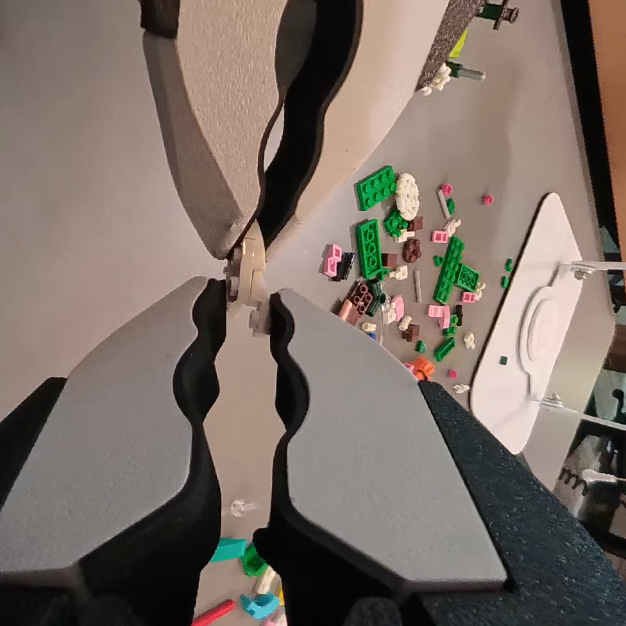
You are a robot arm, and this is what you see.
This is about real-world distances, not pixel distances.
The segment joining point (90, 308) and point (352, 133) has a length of 4.8 in.
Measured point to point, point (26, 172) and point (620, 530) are 147.7 in apart.
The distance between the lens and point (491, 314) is 18.5 in.
